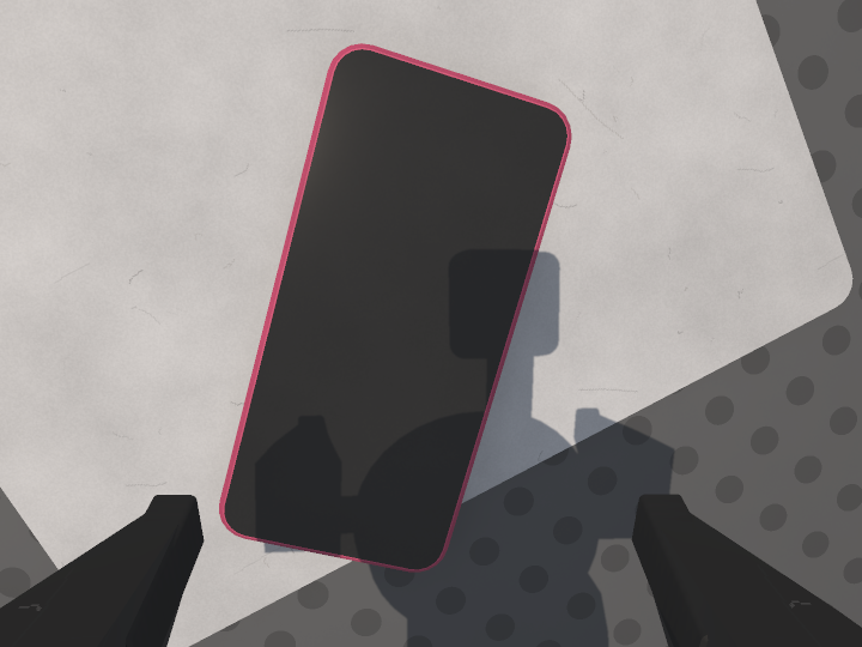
Is the spot at pixel [861, 403] located on the left relative to the gripper in this image?
[A] Yes
[B] No
[B]
The phone at [392, 309], left or right of the fingertips, and how much?
Left: 0.9cm
In the direction the gripper is pointing, how far off is the phone at [392, 309]?
[A] 20.5cm
[B] 9.8cm
[C] 2.3cm
[D] 4.7cm
[B]
For a straight-on approach to the spot at pixel [431, 12], what lateral and vertical repositioning does the gripper need first?
[A] right: 0.4cm; down: 8.1cm
[B] right: 0.4cm; up: 8.1cm
[B]
